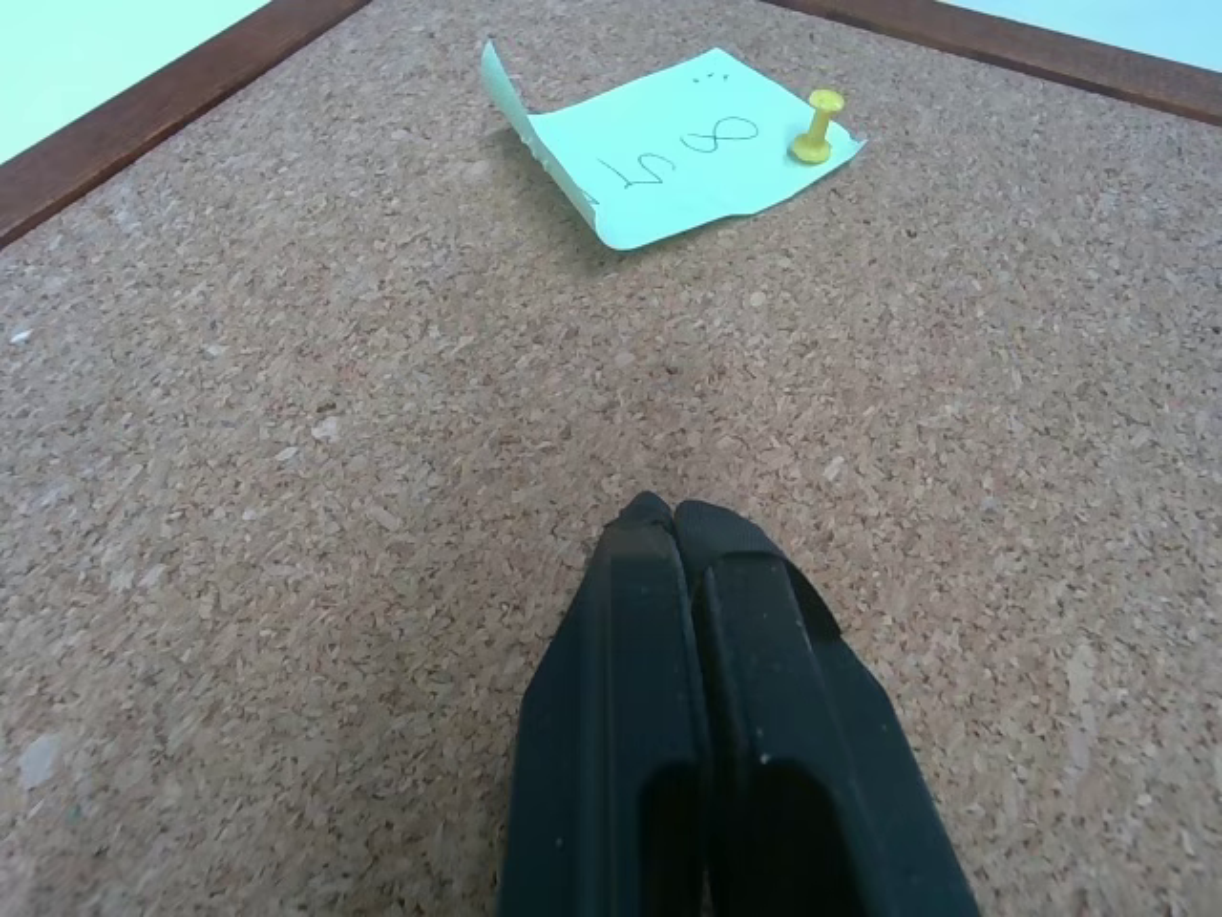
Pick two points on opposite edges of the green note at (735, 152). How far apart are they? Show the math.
Real span ≈ 6.8 cm
Edges: (524, 145), (854, 156)
Span in pixels = √((854 - 524)² + (156 - 145)²) = 330 px
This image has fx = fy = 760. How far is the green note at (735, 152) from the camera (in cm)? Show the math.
Distance from the camera = focal length · real span / span in pixels = 760 · 6.8 / 330 = 15.7 cm
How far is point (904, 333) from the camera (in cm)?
12.8
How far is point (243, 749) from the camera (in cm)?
8.9
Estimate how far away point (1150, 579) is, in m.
0.10
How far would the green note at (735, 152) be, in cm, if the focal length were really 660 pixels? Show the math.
Distance from the camera = focal length · real span / span in pixels = 660 · 6.8 / 330 = 13.6 cm
